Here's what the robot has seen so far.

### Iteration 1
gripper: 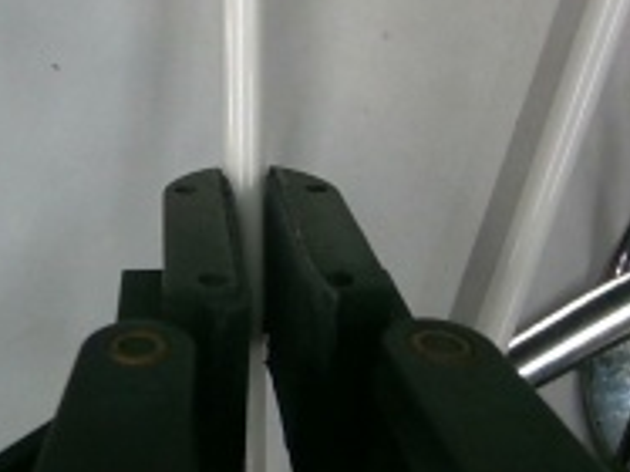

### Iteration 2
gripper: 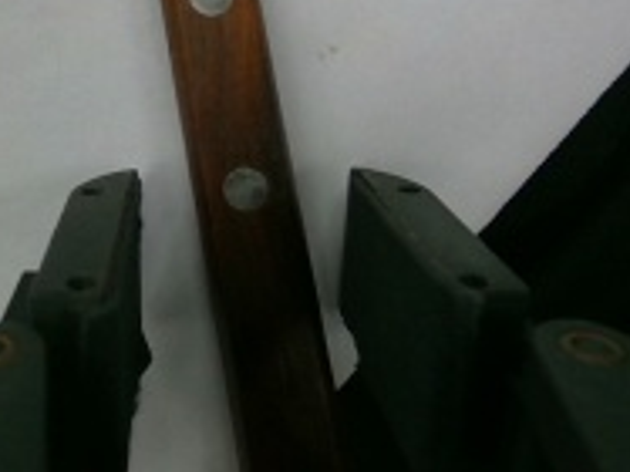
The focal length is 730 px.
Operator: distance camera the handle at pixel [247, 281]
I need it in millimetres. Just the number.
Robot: 91
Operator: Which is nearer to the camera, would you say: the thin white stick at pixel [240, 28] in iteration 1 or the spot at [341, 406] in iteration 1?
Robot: spot at [341, 406] in iteration 1
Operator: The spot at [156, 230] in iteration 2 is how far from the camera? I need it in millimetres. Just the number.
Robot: 109
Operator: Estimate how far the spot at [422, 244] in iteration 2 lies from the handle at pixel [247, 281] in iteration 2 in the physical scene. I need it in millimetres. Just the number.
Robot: 23
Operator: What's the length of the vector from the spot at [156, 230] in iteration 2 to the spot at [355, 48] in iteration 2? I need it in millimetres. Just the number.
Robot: 40
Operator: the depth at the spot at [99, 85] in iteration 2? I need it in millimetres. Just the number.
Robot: 104
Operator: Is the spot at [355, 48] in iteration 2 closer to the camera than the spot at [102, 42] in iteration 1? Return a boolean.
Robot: true
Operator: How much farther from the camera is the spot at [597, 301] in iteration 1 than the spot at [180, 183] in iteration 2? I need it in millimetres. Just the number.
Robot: 29
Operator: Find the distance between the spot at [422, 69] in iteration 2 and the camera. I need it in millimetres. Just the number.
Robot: 112
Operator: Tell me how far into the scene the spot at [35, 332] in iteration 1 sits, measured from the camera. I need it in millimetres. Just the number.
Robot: 132
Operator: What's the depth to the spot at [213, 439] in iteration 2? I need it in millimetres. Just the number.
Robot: 116
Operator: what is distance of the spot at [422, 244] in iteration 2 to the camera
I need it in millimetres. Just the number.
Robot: 81
